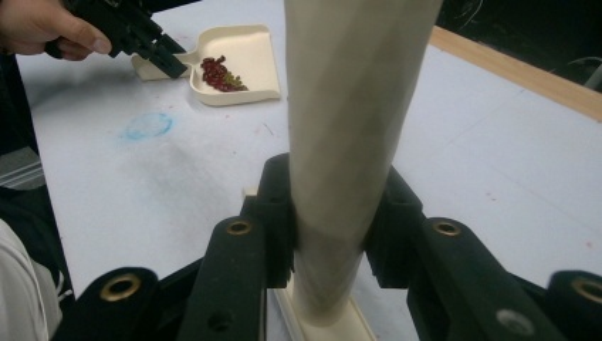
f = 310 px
| depth at the brush handle at (348,142) (cm) | 6.1 |
| depth at the point at (470,164) (cm) | 29.6 |
| the point at (154,299) depth estimate (cm) | 5.7 |
| lens-to-point at (324,216) distance (cm) | 7.7 |
| more distant of the point at (405,166) / the point at (520,31) | point at (520,31) |
| farther item, the point at (114,195) vs the point at (418,263) | point at (114,195) |
